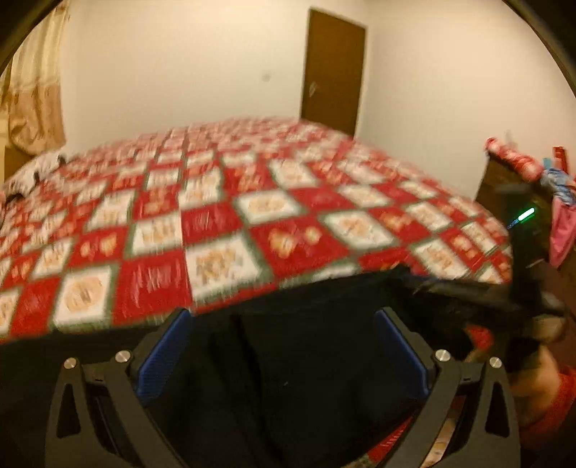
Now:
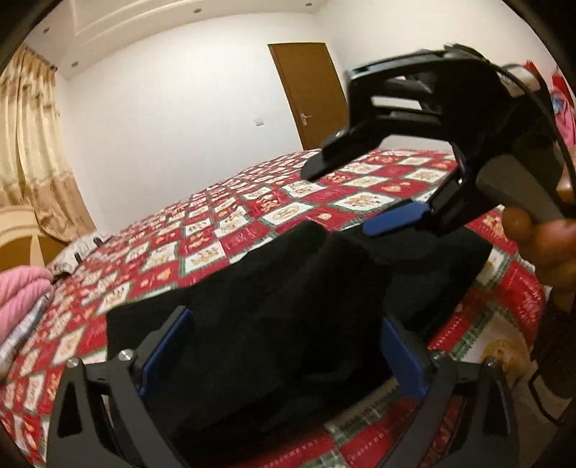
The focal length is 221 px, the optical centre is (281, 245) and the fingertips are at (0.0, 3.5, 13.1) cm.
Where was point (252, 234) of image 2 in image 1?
[219, 223]
